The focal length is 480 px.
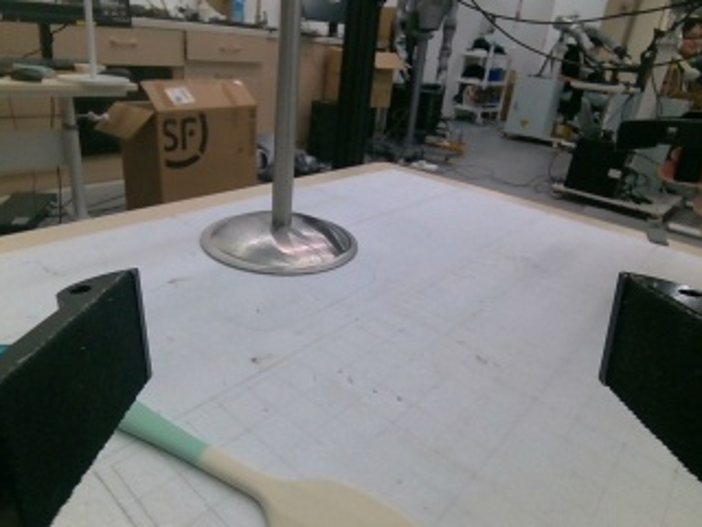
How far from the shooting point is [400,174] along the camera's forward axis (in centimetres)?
76.2

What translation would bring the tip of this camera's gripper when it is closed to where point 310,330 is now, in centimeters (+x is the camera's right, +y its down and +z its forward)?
(-3.2, 3.9, 21.3)

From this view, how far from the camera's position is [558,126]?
5380 mm

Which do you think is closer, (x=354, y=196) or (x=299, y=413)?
(x=299, y=413)

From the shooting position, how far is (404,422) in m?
0.26

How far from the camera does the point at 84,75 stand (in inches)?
58.37

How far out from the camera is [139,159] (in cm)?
184.7

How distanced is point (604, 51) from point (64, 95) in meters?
4.48

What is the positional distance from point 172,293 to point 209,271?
45mm

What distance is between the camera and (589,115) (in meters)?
4.40

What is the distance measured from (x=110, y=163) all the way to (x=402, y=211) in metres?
2.42

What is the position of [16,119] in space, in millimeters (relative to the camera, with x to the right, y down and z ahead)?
(-1353, -581, 1845)

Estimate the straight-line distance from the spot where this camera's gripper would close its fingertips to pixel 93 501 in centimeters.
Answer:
16.3

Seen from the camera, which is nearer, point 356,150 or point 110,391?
point 110,391

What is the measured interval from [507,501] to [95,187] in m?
2.65

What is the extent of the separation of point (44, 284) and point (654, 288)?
37.9 cm

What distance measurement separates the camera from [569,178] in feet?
10.67

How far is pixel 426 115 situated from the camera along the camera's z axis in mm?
4349

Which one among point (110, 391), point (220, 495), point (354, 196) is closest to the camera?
point (110, 391)

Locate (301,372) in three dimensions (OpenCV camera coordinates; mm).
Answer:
(-30, 65, 285)

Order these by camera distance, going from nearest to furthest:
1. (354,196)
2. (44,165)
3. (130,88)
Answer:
(354,196), (130,88), (44,165)

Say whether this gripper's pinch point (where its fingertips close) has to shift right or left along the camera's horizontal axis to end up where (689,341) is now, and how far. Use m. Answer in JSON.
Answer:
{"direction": "right", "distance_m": 0.049}

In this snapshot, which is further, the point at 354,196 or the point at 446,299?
the point at 354,196

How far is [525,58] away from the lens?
5185 millimetres

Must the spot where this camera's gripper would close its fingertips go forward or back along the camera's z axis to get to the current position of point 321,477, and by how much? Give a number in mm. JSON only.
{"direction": "forward", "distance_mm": 103}

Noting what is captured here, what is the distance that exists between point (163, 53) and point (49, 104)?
0.77 metres

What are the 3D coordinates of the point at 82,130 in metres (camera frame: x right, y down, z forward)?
(-1.235, -0.610, 2.117)
